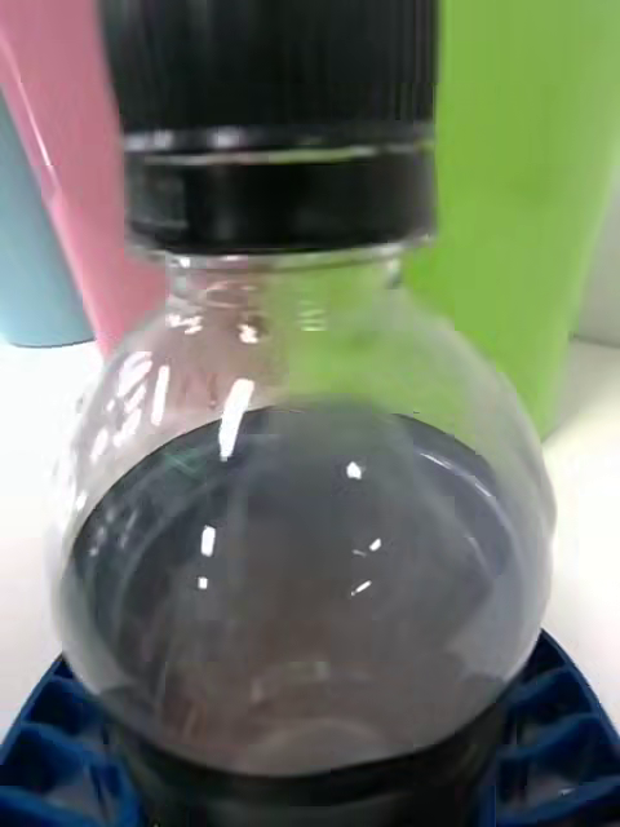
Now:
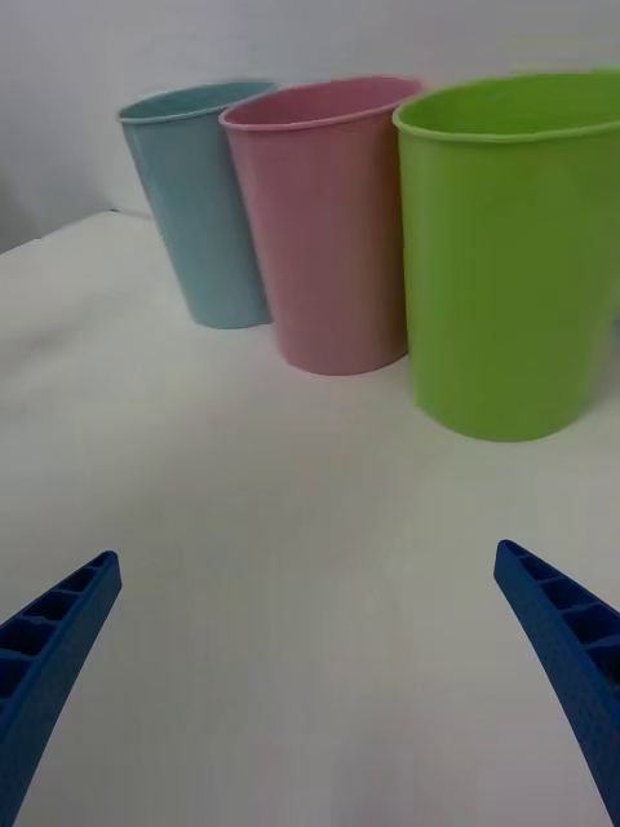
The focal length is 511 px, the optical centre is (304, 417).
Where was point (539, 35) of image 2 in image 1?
out of view
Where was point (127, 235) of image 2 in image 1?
out of view
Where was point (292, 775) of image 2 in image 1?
out of view
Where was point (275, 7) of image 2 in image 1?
out of view
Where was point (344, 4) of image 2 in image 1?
out of view
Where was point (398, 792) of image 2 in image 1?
out of view
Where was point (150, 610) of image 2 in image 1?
out of view
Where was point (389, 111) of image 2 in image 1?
out of view
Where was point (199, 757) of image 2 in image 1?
out of view
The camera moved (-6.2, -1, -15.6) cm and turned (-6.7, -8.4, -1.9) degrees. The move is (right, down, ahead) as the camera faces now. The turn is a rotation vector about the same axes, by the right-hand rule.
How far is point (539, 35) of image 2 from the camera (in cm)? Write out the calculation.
In image 1: out of view, so can't triangulate
Depth by eye ≈ 41.9 cm
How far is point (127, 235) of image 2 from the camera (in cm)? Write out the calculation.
In image 1: out of view, so can't triangulate
Depth by eye ≈ 87.5 cm
